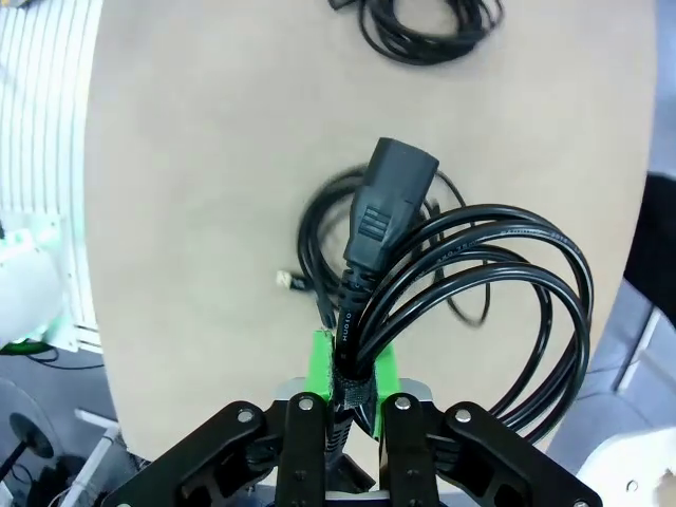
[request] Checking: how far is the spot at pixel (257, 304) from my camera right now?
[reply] Maybe 36.9 cm.
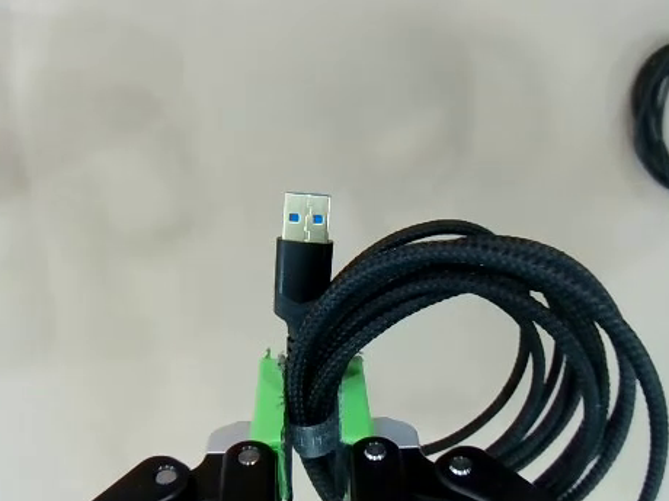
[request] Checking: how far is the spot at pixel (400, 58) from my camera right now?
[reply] Maybe 31.8 cm.
